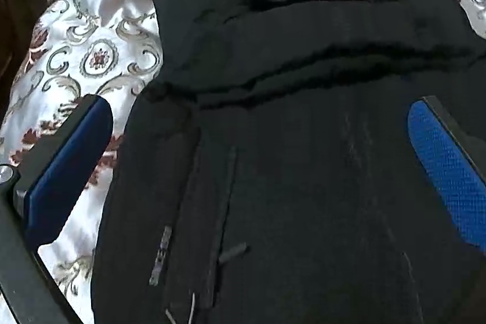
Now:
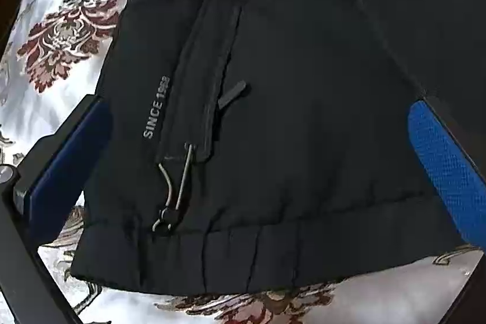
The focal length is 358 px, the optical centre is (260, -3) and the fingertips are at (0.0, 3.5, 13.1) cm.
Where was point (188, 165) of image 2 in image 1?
[192, 313]
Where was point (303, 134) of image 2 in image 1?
[298, 297]
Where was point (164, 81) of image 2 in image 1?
[167, 231]
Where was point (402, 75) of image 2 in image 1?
[390, 242]
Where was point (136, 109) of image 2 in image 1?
[141, 255]
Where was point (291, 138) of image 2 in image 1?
[287, 300]
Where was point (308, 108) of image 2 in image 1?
[303, 273]
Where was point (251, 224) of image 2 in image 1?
out of view
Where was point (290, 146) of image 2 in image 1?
[286, 307]
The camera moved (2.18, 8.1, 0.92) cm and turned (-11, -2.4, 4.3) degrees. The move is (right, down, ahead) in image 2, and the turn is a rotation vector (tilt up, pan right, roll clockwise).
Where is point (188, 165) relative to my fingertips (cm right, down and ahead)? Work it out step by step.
Match in image 1: (192, 313)
Lens distortion: too large to triangulate
Estimated depth ≈ 20.4 cm
Right of the camera ≈ -4.6 cm
Down from the camera ≈ 10.6 cm
Offset = (right, down, depth) − fingertips = (-4.6, 10.6, 20.4) − (0.0, 3.5, 13.1) = (-4.6, 7.1, 7.3) cm
Is that point where the fingertips would close? no
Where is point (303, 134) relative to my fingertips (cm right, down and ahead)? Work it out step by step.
Match in image 1: (298, 297)
Lens distortion: too large to triangulate
Estimated depth ≈ 20.6 cm
Right of the camera ≈ 2.6 cm
Down from the camera ≈ 8.4 cm
Offset = (right, down, depth) − fingertips = (2.6, 8.4, 20.6) − (0.0, 3.5, 13.1) = (2.6, 4.9, 7.5) cm
Is that point where the fingertips would close? no
